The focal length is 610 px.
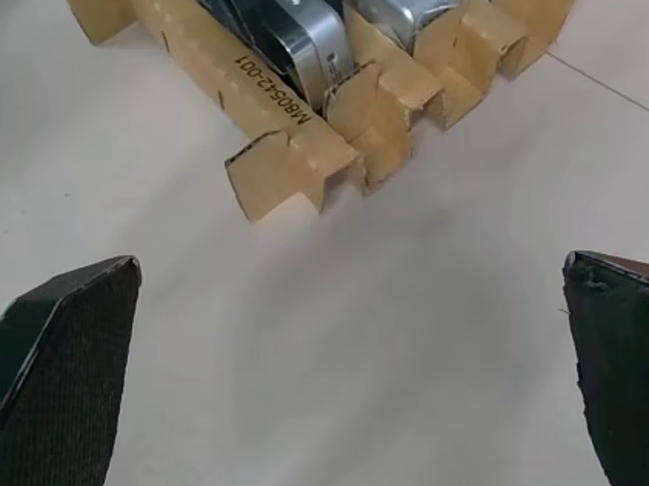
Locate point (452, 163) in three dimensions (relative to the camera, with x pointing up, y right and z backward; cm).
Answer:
(3.4, 5.4, -26.2)

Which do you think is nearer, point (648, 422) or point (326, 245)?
point (648, 422)

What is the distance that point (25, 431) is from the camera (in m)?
0.061

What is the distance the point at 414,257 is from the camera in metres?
0.242

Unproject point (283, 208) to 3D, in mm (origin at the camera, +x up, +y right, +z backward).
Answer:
(15, -17, -256)

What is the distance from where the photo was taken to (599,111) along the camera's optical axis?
0.270 m

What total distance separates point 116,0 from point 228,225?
13.5 centimetres

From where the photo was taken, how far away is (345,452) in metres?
0.207

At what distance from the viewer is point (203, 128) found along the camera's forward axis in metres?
0.276

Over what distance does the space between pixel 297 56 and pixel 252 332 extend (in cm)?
10.4

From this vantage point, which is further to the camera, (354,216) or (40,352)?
(354,216)

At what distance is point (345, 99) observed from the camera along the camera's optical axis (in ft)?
0.766

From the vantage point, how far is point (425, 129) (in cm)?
27.0

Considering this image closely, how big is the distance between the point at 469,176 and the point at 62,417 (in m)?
0.217

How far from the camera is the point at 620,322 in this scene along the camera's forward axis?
0.278ft

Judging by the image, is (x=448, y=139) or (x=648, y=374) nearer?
(x=648, y=374)

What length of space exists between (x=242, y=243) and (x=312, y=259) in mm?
30

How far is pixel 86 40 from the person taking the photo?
0.301 metres

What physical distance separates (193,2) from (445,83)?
4.57 inches

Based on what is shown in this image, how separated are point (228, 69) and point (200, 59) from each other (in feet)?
0.056

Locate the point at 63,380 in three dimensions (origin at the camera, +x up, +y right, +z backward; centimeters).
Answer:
(-1.6, -3.0, -6.9)
